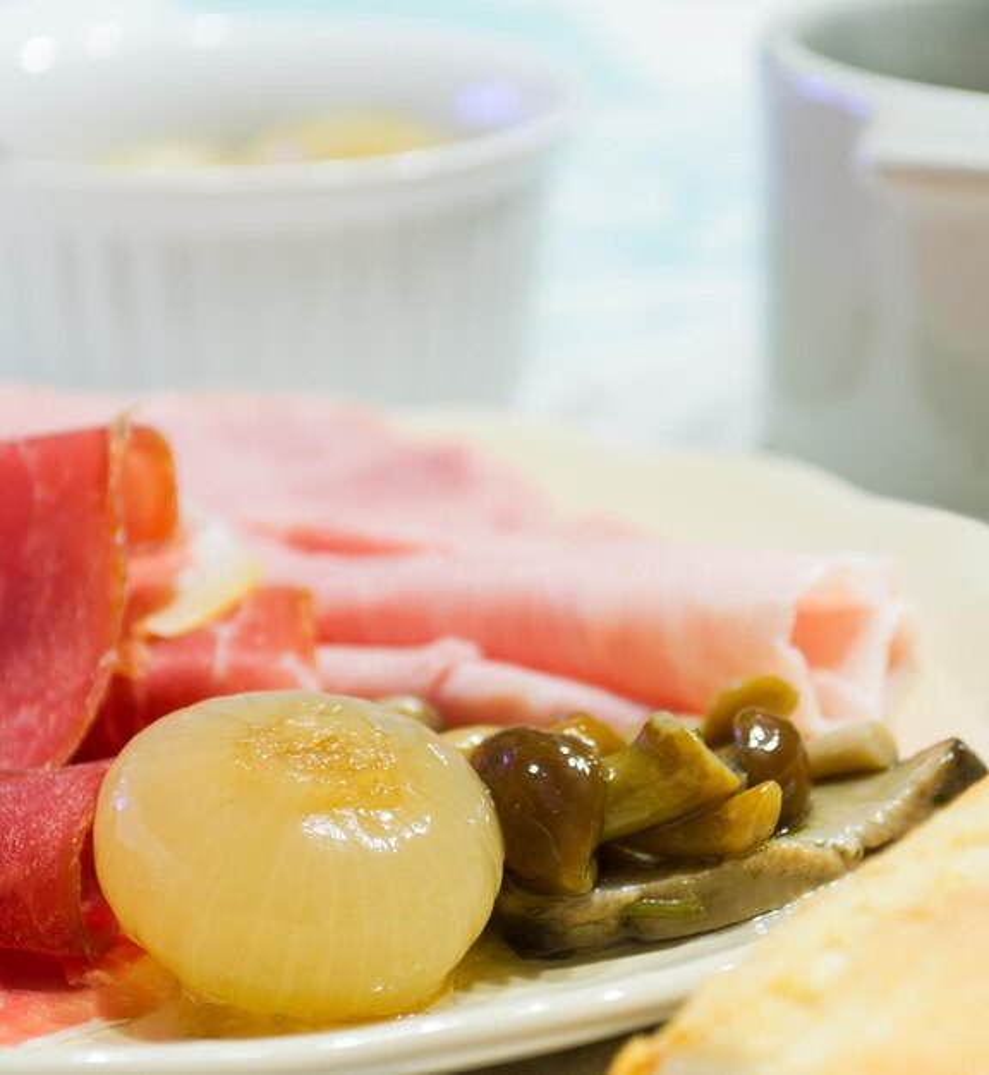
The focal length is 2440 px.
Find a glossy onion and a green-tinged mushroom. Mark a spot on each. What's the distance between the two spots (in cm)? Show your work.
Glossy onion: at (297, 854), depth ≈ 25.7 cm
Green-tinged mushroom: at (545, 806), depth ≈ 27.0 cm
Offset in the image plane ≈ 2.7 cm
Depth offset = 27.0 - 25.7 = 1.3 cm
Distance = sqrt(offset in the image plane^2 + depth offset^2) = sqrt(2.7^2 + 1.3^2) = 3.0 cm
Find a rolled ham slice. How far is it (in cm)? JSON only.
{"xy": [629, 613], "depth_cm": 34.5}
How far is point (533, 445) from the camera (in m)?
0.43
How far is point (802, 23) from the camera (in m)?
0.44
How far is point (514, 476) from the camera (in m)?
0.41
